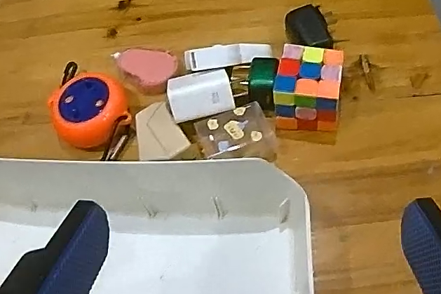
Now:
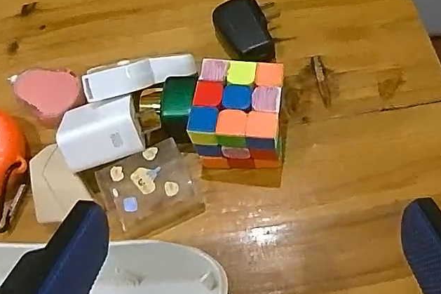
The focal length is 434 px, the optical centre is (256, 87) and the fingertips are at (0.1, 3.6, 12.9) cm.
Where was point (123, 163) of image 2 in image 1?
[218, 117]
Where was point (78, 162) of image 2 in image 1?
[182, 114]
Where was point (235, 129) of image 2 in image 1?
[309, 91]
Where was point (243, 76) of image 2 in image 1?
[314, 57]
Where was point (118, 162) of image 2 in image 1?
[214, 116]
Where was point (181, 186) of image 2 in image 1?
[263, 136]
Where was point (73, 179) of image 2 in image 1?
[175, 128]
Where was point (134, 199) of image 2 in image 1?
[226, 142]
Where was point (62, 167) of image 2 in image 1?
[166, 119]
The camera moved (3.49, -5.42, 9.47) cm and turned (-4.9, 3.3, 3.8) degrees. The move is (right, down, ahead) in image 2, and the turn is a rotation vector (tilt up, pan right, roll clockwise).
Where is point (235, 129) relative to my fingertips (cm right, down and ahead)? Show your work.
Same point in image 1: (309, 91)
Lens distortion: small
With the camera's turn undone = (309, 91) rotated by (4.9, -3.3, -3.8) degrees = (283, 51)
Parallax in y = 51 - 129 = -78 px
Pixels from centre = 51 - 87 = -36 px
Depth = (focal length * move down - pixels from centre * move ahead) / parallax = (434 * (-5.42) - (-36) * 9.47) / (-78) = (-2352.28 - (-340.92)) / (-78) = -2011.36 / (-78) = 25.8 cm
Right of the camera = (x - centre x) * depth / focal length = (235 - 256) * 25.8 / 434 = -1.2 cm
Down from the camera = (y - centre y) * depth / focal length = (129 - 87) * 25.8 / 434 = 2.5 cm
From the fingertips = (right, down, depth) - fingertips = (-1.2, 2.5, 25.8) - (0.1, 3.6, 12.9) = (-1.3, -1.1, 12.9) cm
Between the fingers? no
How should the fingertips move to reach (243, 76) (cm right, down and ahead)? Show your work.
Same point in image 1: (314, 57)
Lens distortion: small
With the camera's turn undone = (314, 57) rotated by (4.9, -3.3, -3.8) degrees = (286, 17)
Parallax in y = 17 - 76 = -59 px
Pixels from centre = 17 - 87 = -70 px
Depth = (focal length * move down - pixels from centre * move ahead) / parallax = (434 * (-5.42) - (-70) * 9.47) / (-59) = (-2352.28 - (-662.9)) / (-59) = -1689.38 / (-59) = 28.6 cm
Right of the camera = (x - centre x) * depth / focal length = (243 - 256) * 28.6 / 434 = -0.9 cm
Down from the camera = (y - centre y) * depth / focal length = (76 - 87) * 28.6 / 434 = -0.7 cm
From the fingertips = (right, down, depth) - fingertips = (-0.9, -0.7, 28.6) - (0.1, 3.6, 12.9) = (-1.0, -4.3, 15.7) cm
Between the fingers? no
